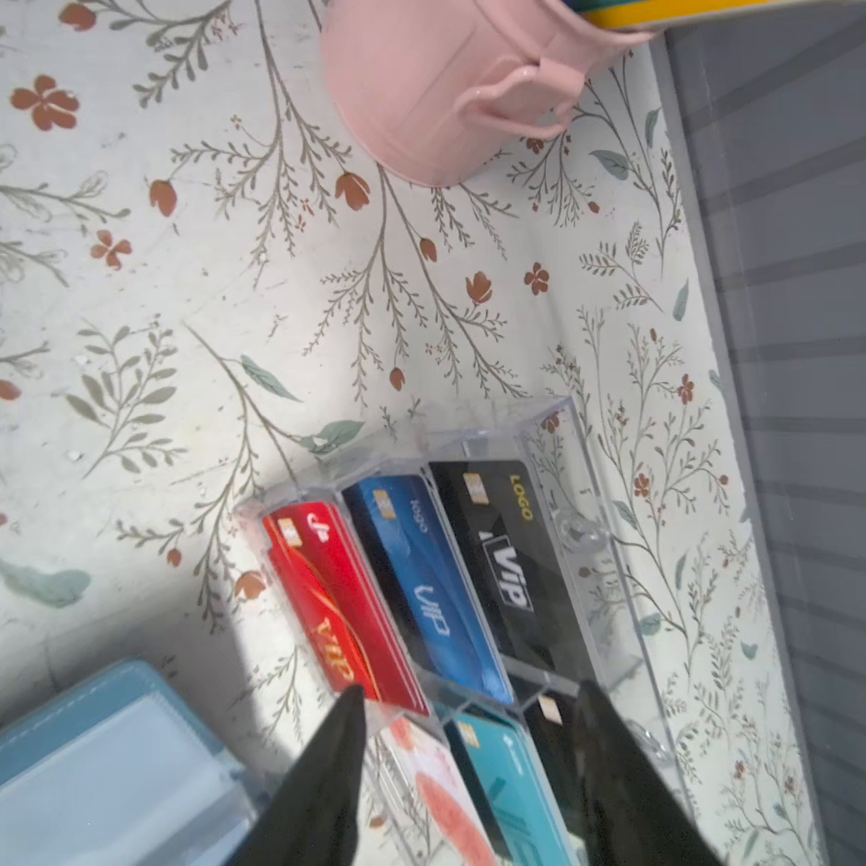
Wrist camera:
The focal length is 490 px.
Hey, is the blue credit card near (392, 509) at most 200 mm away from the gripper's fingertips if you measure in a straight line?
A) Yes
B) No
A) Yes

gripper right or left of the red card near (325, 579)?
A) right
B) left
A) right

